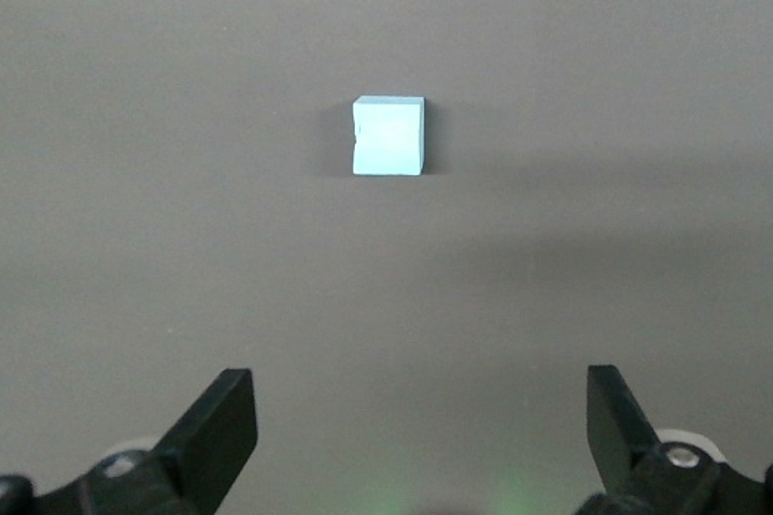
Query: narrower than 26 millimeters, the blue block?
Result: No
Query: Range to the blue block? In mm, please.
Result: Approximately 483 millimeters
